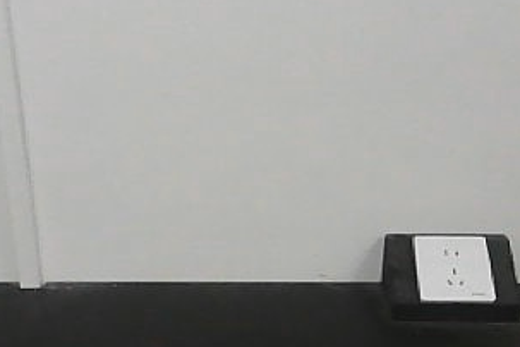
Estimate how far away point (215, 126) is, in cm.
97.2
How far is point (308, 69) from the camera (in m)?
0.938
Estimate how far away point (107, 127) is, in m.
0.968
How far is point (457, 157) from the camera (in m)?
0.978
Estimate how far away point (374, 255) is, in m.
1.033
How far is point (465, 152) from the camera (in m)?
0.972
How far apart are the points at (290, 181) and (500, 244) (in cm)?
26.1
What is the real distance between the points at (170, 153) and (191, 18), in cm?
15.9
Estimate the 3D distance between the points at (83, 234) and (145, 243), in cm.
7.5
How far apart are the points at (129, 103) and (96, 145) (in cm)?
6.5
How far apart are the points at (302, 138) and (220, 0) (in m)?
0.181
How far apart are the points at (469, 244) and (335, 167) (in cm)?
18.1
